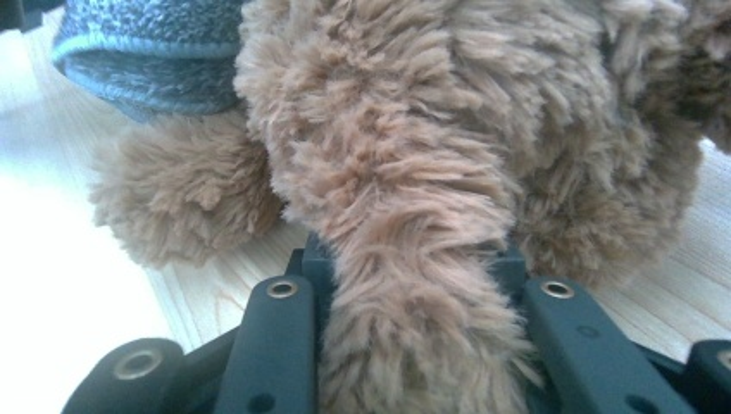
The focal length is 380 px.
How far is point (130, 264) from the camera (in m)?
0.169
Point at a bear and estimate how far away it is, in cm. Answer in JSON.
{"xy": [406, 199], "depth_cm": 7.1}
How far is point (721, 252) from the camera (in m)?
0.129
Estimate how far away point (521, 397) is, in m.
0.063
